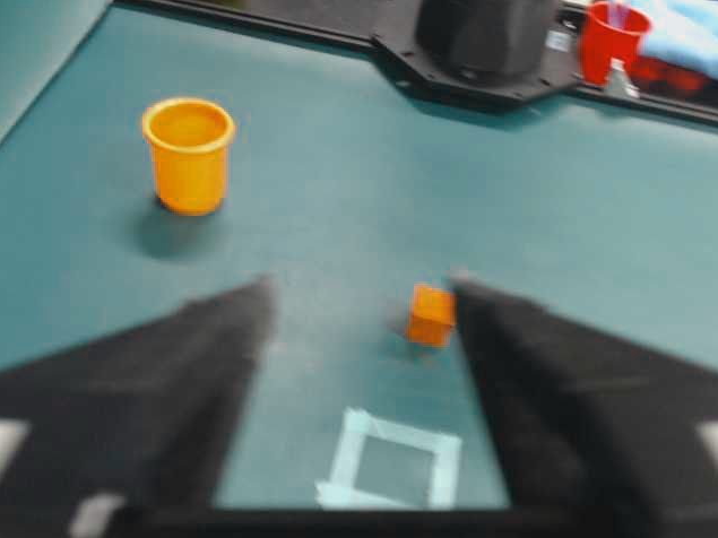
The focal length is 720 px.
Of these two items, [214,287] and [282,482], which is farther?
[214,287]

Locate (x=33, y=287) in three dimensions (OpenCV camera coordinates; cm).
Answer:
(-20.7, 1.2, 45.4)

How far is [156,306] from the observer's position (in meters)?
0.455

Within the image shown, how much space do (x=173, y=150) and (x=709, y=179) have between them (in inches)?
18.12

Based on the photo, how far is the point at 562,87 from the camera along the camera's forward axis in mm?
669

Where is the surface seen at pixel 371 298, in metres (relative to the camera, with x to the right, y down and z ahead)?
(0.008, 0.020, 0.483)

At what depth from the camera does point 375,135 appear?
615 millimetres

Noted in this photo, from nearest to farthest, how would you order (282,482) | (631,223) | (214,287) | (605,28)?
(282,482) → (214,287) → (631,223) → (605,28)

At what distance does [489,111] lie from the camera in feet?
2.160

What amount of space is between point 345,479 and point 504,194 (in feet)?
0.940

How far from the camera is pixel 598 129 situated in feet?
2.190

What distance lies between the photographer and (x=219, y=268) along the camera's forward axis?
485 millimetres

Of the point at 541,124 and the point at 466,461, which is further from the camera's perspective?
the point at 541,124

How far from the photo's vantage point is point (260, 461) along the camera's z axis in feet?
1.280

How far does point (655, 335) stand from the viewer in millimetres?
494

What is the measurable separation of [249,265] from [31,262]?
0.466 feet

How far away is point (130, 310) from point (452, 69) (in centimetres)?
37.0

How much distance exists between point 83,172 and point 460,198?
29.0cm

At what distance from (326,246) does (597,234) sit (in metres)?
0.214

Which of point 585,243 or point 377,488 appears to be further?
point 585,243

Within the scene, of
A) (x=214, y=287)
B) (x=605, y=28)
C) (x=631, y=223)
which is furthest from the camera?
(x=605, y=28)

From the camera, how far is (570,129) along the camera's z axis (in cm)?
66.1

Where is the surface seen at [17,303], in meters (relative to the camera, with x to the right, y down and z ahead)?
(-0.213, 0.022, 0.443)
